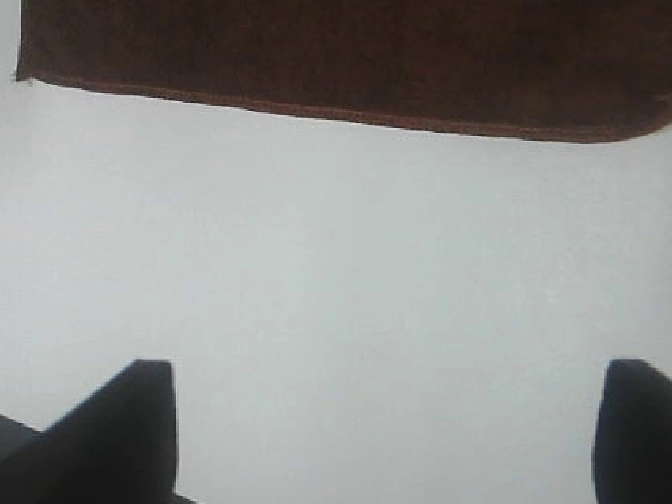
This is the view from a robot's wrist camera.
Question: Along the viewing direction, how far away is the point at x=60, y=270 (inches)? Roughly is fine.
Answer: Somewhere near 16 in.

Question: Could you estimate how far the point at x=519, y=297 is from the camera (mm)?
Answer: Its depth is about 276 mm.

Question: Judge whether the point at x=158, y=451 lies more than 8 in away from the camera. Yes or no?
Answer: no

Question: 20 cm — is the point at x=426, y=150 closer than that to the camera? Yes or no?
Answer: no

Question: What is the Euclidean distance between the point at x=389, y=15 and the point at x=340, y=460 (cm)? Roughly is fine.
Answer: About 18 cm.

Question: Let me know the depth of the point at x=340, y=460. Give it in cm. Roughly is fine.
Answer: About 32 cm from the camera.

